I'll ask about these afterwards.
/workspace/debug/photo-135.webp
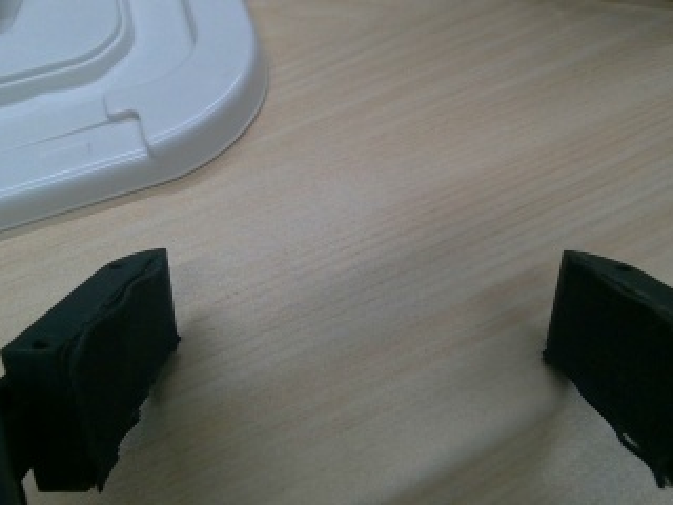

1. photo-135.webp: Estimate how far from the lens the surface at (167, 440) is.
9.5 cm
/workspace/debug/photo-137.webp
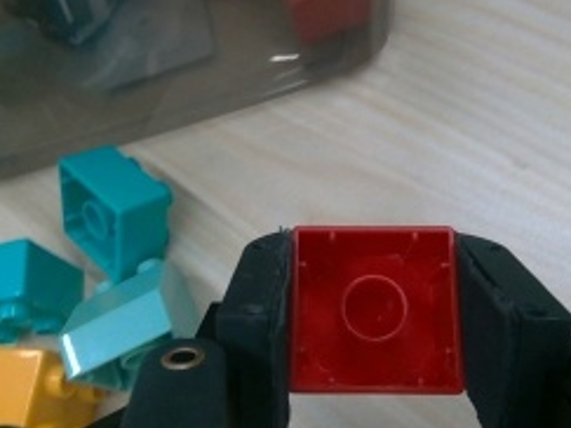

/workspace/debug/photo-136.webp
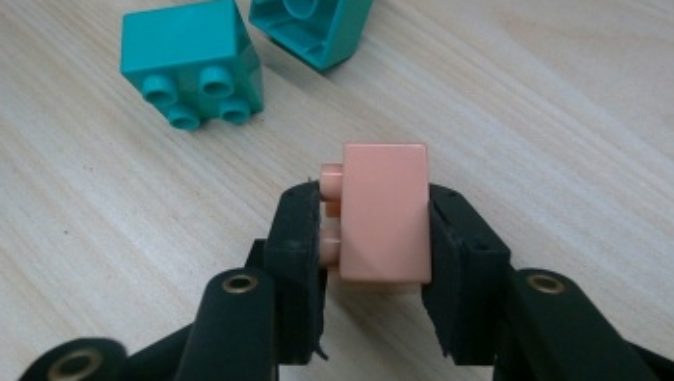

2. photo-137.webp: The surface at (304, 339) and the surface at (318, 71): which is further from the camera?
the surface at (318, 71)
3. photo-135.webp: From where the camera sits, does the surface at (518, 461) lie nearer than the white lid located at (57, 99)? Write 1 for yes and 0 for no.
1
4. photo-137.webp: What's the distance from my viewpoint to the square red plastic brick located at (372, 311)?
9.4 cm
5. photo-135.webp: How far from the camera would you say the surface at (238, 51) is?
12.9 cm
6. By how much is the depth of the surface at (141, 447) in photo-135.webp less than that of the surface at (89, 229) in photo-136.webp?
3.6 cm
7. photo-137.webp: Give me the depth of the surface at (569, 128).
17.5 cm
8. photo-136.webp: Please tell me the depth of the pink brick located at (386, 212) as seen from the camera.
9.1 cm
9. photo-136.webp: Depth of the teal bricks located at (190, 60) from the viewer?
10.9 cm
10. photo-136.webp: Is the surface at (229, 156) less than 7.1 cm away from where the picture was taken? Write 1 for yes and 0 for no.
0
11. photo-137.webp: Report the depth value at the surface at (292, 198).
18.6 cm
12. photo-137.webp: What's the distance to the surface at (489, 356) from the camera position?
7.5 cm
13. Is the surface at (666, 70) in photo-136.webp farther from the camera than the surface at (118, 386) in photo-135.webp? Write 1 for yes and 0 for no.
1
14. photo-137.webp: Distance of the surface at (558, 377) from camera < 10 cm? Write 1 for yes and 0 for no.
1
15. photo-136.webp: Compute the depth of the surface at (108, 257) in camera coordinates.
12.7 cm
